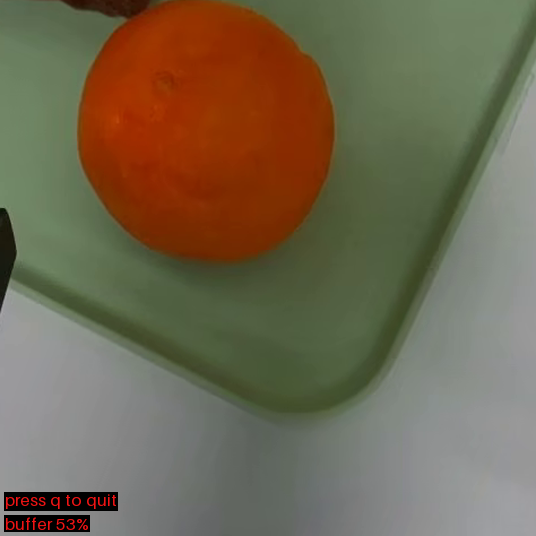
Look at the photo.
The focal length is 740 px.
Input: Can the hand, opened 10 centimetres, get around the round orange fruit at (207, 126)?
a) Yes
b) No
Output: a
